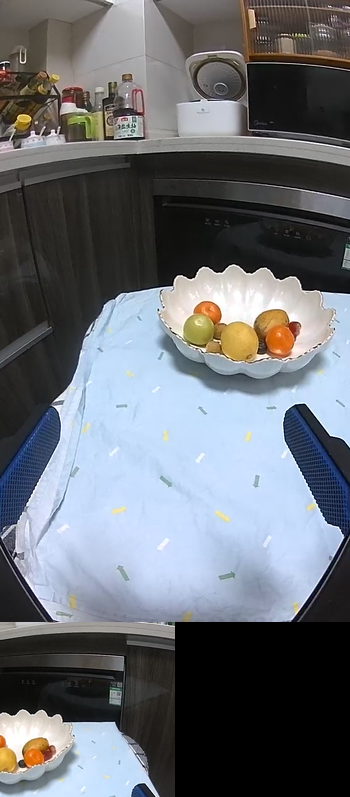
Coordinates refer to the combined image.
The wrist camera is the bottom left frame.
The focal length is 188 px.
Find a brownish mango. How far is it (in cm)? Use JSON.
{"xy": [35, 745], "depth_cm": 45.6}
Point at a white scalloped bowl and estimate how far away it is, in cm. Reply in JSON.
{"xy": [27, 726], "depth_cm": 55.8}
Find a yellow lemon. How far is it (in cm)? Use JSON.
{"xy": [5, 759], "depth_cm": 39.0}
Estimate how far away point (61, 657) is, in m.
0.644
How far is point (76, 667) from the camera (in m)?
0.640
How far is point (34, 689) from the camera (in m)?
0.766
